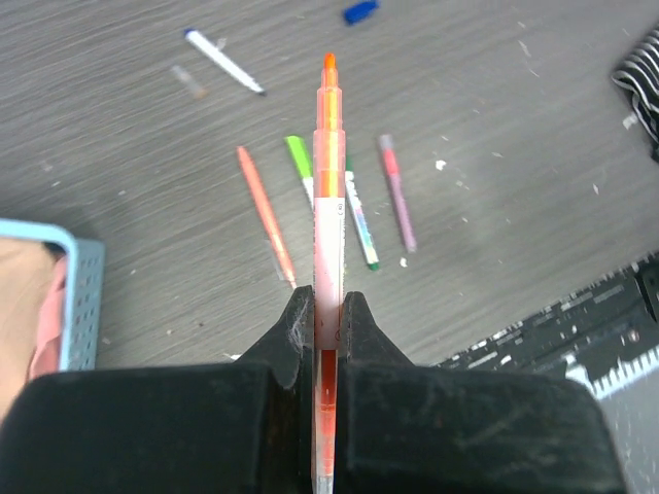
Of point (134, 308) and point (29, 325), the one with the larger depth is point (134, 308).
Between point (110, 100) and point (496, 246), the one that comes first in depth is point (110, 100).
As the crow flies, point (395, 265) to point (29, 325) is 31.2 cm.
